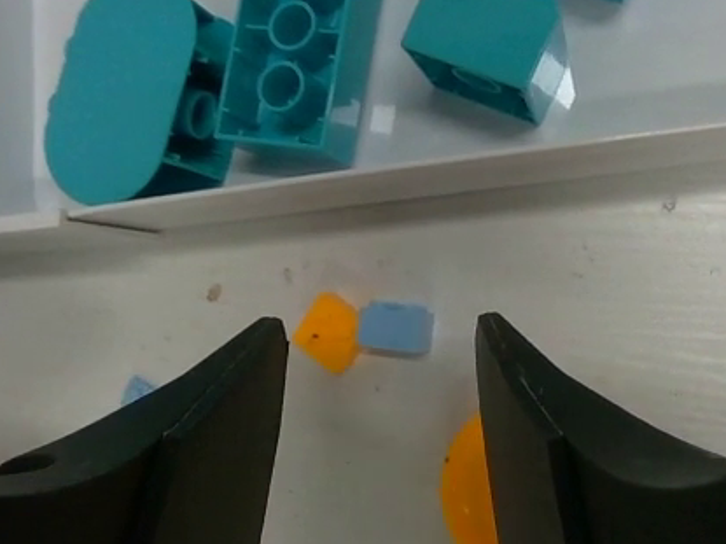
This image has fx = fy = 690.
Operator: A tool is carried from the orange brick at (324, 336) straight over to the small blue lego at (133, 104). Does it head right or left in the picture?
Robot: left
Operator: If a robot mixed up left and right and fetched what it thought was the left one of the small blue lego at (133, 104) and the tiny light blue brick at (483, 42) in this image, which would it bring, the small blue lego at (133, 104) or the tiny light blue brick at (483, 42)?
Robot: the tiny light blue brick
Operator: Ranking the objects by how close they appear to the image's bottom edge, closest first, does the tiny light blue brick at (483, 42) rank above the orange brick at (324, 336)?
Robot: no
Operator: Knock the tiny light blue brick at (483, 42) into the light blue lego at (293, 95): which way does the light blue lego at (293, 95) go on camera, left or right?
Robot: left
